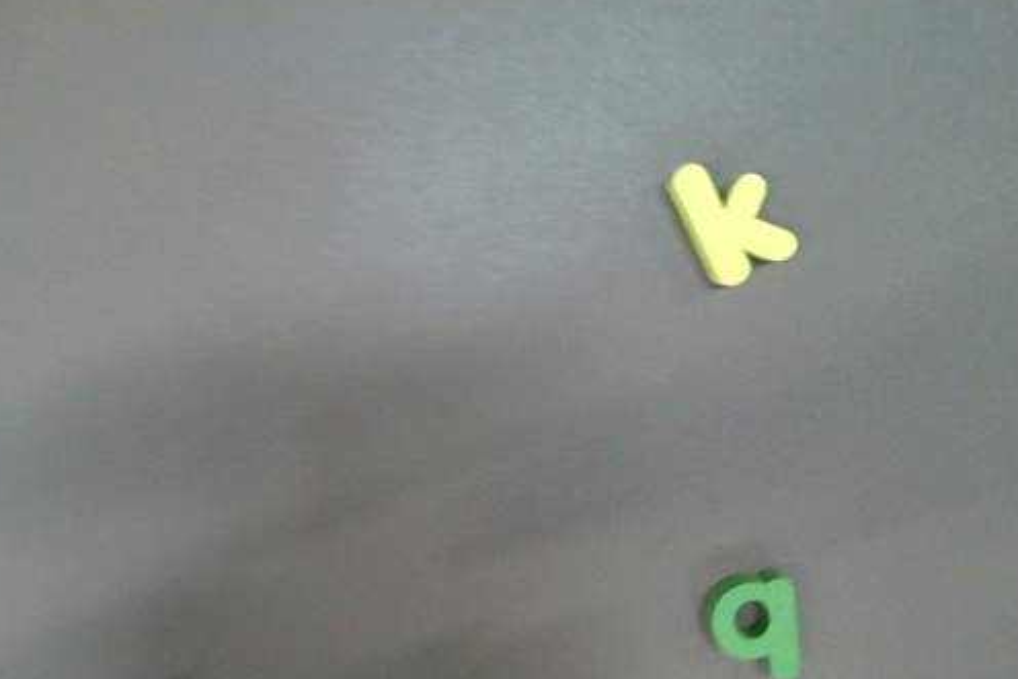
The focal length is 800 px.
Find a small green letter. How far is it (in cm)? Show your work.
Pixel: (770, 638)
Endpoints: (711, 630), (797, 625)
Apparent span = √((797 − 711)² + (630 − 625)²) = 86 px
Actual span ≈ 2.5 cm
Distance from the camera = focal length × actual span ÷ apparent span = 800 × 2.5 ÷ 86 = 23.3 cm
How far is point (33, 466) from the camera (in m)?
0.223
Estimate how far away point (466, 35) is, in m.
0.200
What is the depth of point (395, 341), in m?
0.216
